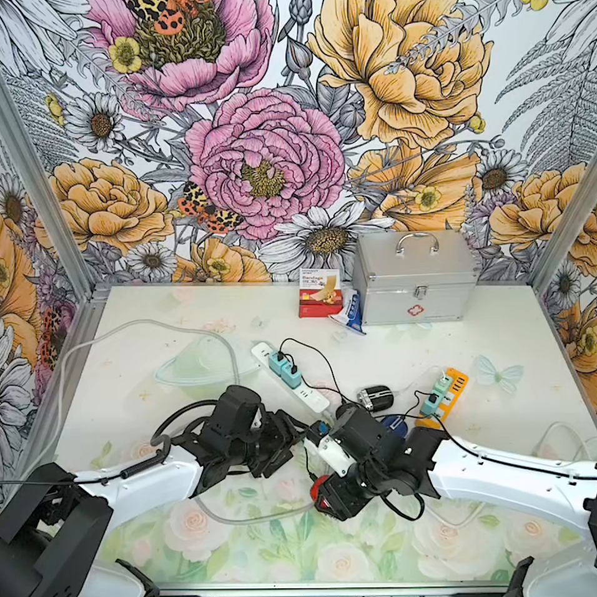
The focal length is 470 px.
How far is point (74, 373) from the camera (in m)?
1.085
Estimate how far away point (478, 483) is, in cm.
54.3
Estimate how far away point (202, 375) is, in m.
1.065
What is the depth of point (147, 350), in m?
1.118
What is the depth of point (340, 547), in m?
0.834
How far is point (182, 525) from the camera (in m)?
0.849
